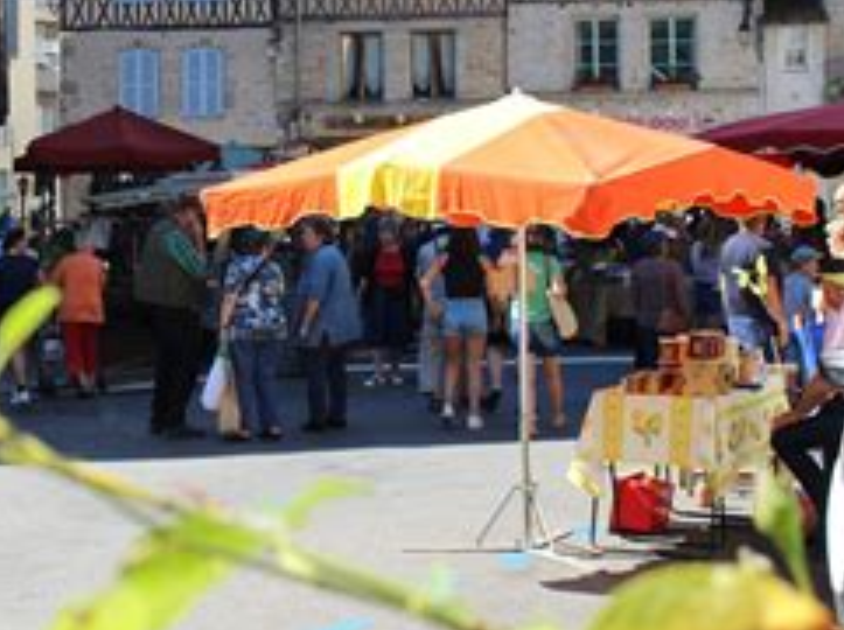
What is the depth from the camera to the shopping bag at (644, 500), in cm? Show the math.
Opposite edges: (640, 473), (640, 536)
True size across the line of sight ≈ 30.8 cm
Apparent size = 536 - 473 = 63 px
Focal length ≈ 2150 px
Depth = focal length × true size / apparent size = 2150 × 30.8 / 63 = 1051.1 cm
